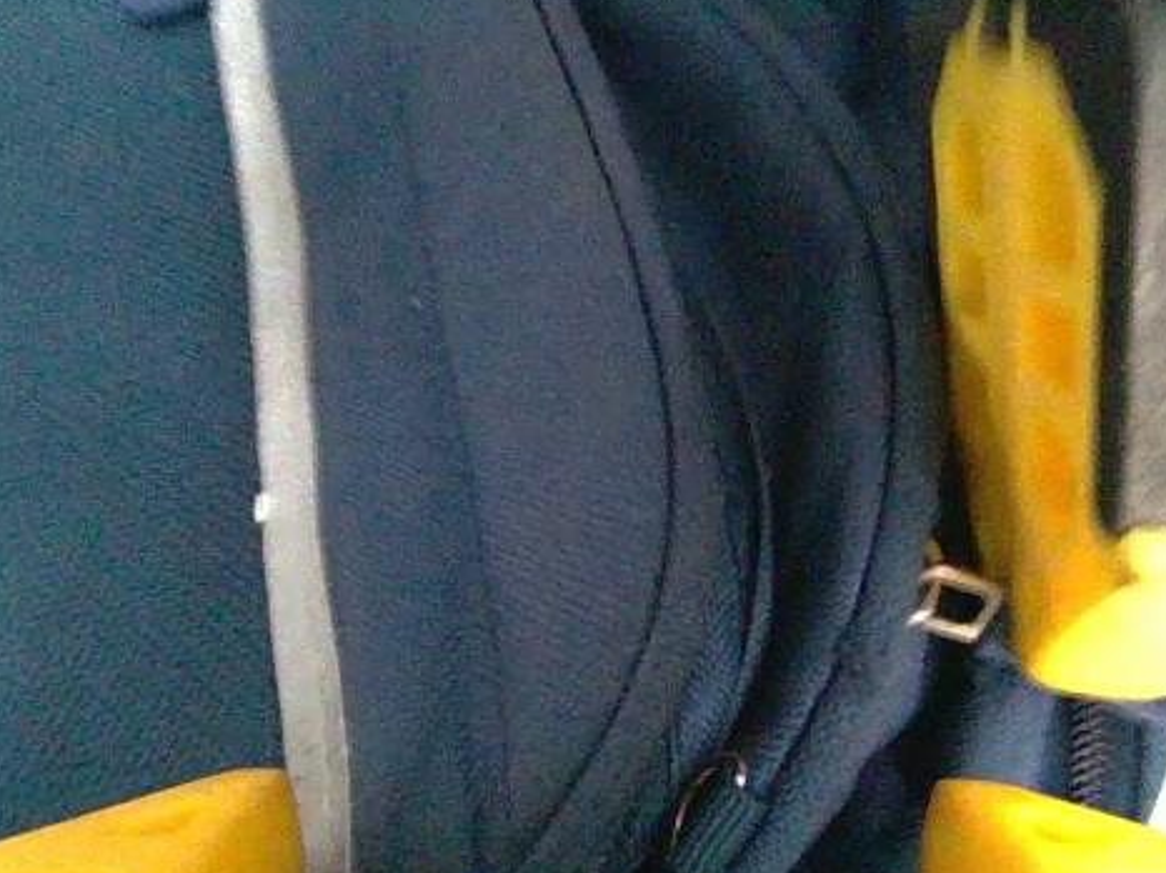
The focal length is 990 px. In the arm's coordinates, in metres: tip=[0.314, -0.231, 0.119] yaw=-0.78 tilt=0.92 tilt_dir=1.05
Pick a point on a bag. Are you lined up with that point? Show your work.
Bag: at (566, 318)
Going straight down, the gripper lands at: (644, 837)
Offset right in the picture ≈ -0.007 m
Offset up in the picture ≈ 0.059 m
Picture right, in the arm's axes = (cos(yaw), sin(yaw)) = (cos(-0.78), sin(-0.78)) = (0.711, -0.703)
Picture up, in the arm's axes = (-sin(yaw), cos(yaw)) = (0.703, 0.711)
Move = offset right × picture right + offset up × picture up = -0.007 × (0.711, -0.703) + 0.059 × (0.703, 0.711) = (0.036, 0.047) m
Target = tip + move = (0.314, -0.231) + (0.036, 0.047) = (0.350, -0.184) m
Distance to move = √(0.036² + 0.047²) = 0.059 m
Lined up (within 0.02 m)? 0.059 ≥ 0.02, so no
